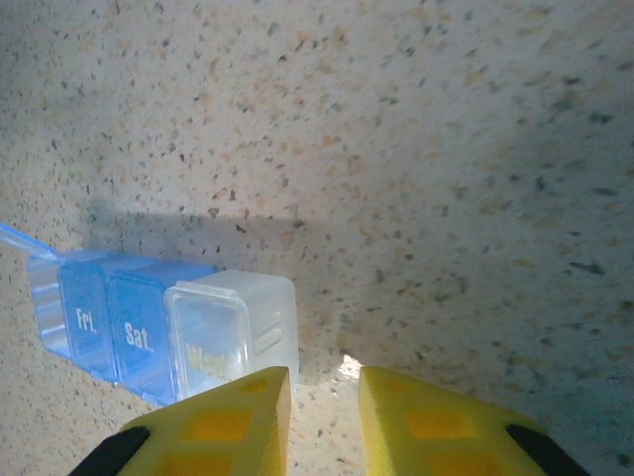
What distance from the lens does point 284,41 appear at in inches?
3.84

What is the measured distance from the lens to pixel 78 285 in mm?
127

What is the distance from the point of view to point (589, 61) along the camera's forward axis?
0.066 meters

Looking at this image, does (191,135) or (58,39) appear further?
(58,39)

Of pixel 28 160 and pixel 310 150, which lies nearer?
pixel 310 150

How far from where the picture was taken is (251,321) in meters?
0.092

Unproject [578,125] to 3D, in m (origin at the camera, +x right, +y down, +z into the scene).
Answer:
(0.046, -0.021, 0.069)

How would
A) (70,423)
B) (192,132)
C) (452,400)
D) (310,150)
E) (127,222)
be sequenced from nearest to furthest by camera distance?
(452,400)
(310,150)
(192,132)
(127,222)
(70,423)

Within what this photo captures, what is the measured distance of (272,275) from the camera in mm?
112

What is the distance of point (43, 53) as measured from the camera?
15.8cm

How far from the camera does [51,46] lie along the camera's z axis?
0.506ft

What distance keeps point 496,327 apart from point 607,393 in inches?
0.86

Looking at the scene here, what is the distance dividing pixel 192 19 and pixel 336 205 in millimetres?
71

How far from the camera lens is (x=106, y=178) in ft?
0.486

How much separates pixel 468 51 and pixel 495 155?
0.070ft

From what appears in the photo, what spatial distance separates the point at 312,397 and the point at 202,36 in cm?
10.9

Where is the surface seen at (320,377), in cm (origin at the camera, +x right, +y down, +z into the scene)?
(0.1, 3.8, 10.8)

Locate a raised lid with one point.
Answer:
[20,243]
